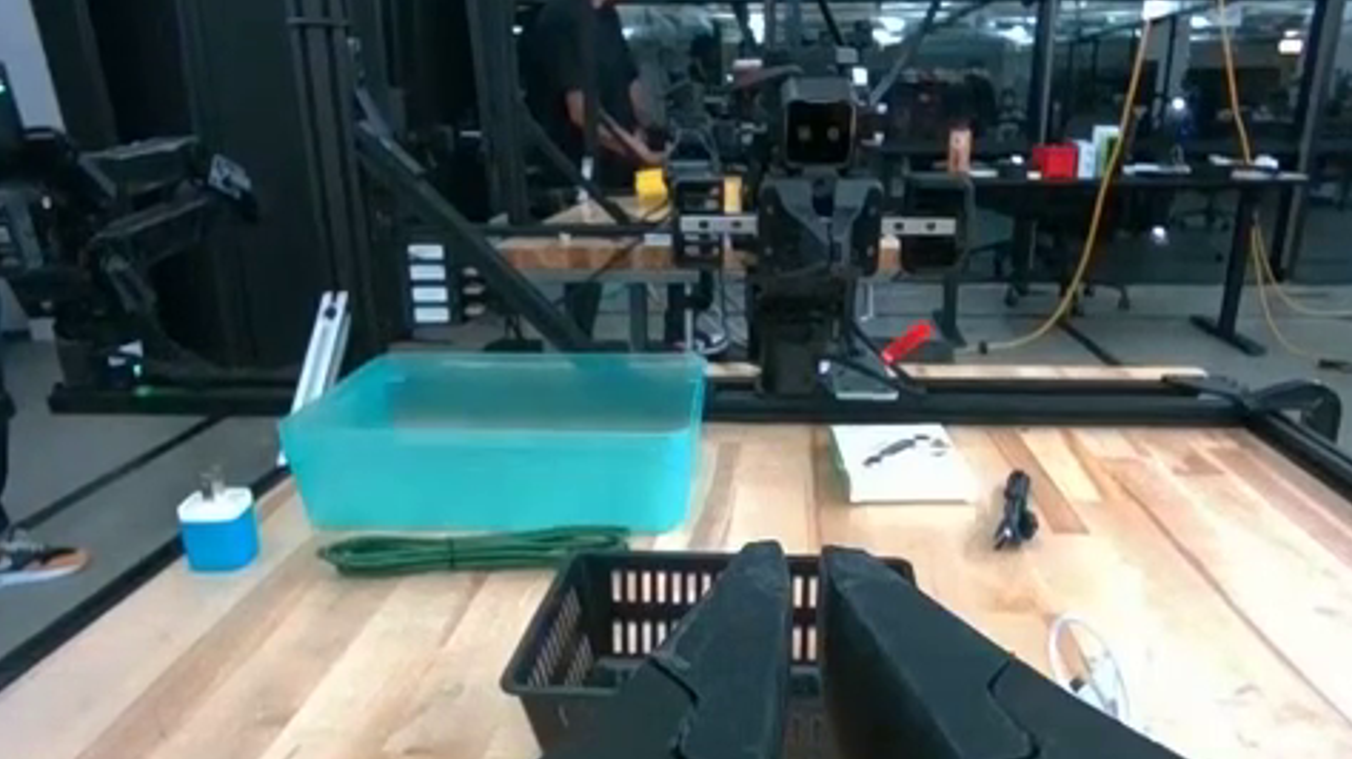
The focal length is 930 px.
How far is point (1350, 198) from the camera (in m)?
4.176
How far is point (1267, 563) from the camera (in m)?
0.523
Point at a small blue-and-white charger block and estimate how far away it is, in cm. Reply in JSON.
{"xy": [218, 529], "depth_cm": 51.5}
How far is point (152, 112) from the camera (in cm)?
341.2
